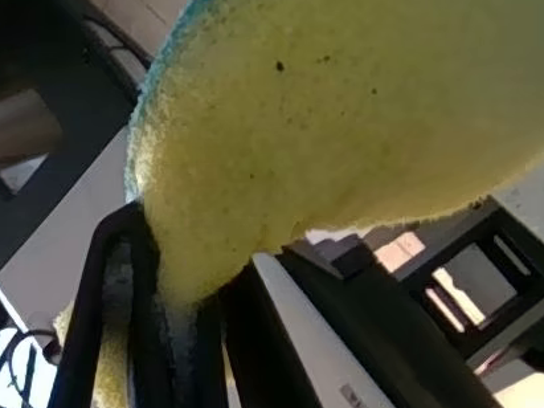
Q: Quick one: depth of the surface at (354, 337)?
Options: 43 centimetres | 92 centimetres
A: 43 centimetres
Q: Okay, the surface at (389, 301) versus the surface at (301, 306): which one's closer to the camera?
Options: the surface at (301, 306) | the surface at (389, 301)
A: the surface at (301, 306)
Q: What's the distance to the surface at (35, 90) from the camera position?
Options: 45 centimetres | 29 centimetres
A: 45 centimetres
Q: Taking the surface at (338, 347) as the closer one, how much farther is the surface at (364, 298)?
Options: 2 centimetres | 3 centimetres | 5 centimetres | 8 centimetres
A: 8 centimetres
Q: If I'm looking through this camera, how far away is the surface at (29, 233)?
Options: 45 centimetres | 31 centimetres | 15 centimetres | 22 centimetres
A: 45 centimetres
Q: Not the pixel distance, the real one: how far is the surface at (364, 298) from the surface at (354, 337)?
Options: 6 centimetres | 21 centimetres | 11 centimetres
A: 6 centimetres
Q: Estimate how far the surface at (29, 233) lies from the surface at (35, 90) in the physical scene.
Options: 8 centimetres | 13 centimetres
A: 8 centimetres
